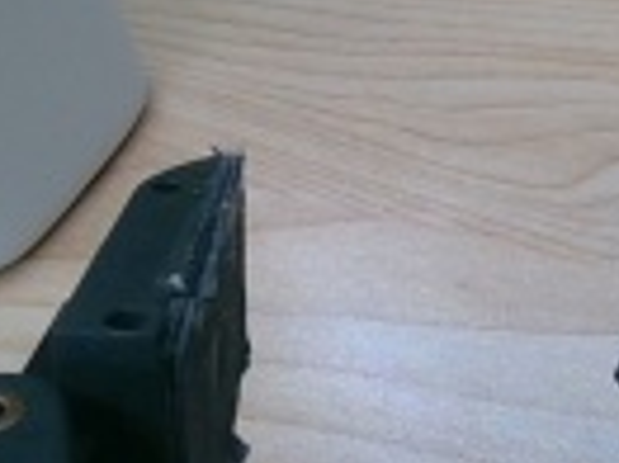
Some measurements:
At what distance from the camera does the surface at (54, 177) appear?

About 20.4 cm

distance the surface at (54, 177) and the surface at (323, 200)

About 5.3 cm

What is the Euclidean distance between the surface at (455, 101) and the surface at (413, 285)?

About 4.6 cm

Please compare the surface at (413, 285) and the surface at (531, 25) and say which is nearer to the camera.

The surface at (413, 285)

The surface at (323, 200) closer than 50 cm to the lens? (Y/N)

Y

